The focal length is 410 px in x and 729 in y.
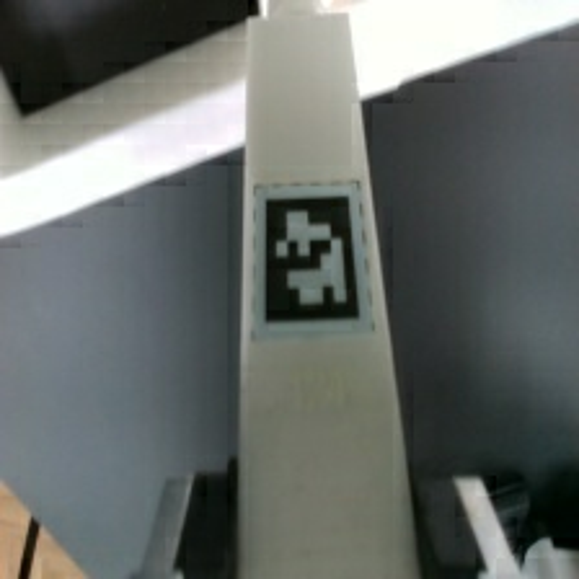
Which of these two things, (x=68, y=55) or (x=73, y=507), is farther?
(x=73, y=507)

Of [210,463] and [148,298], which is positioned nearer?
[148,298]

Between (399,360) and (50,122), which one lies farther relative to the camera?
(399,360)

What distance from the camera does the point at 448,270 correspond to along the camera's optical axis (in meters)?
0.32

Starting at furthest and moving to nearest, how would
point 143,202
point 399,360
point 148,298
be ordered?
point 399,360 > point 148,298 > point 143,202

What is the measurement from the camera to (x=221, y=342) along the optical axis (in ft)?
1.09

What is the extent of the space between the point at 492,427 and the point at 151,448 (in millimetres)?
343

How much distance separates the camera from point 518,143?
0.880 ft

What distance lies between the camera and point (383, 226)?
291 millimetres

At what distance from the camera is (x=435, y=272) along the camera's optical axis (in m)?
0.32

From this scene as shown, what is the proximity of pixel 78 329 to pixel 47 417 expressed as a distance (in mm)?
82

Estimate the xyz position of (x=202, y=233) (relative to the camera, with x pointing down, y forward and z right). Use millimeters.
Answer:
(-20, 282, -63)

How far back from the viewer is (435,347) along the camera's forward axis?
1.172 ft

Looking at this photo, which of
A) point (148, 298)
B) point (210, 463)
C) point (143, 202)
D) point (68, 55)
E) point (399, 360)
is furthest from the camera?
point (210, 463)

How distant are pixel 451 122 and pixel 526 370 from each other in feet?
0.67

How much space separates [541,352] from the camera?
1.228ft

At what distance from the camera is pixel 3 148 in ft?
0.73

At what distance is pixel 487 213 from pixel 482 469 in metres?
0.23

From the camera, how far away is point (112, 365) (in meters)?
0.34

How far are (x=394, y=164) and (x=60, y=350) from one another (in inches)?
10.46

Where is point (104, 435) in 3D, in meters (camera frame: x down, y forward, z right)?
(0.078, 0.376, -0.173)

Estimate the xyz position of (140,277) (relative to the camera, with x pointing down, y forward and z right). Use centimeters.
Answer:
(-0.3, 29.6, -11.0)
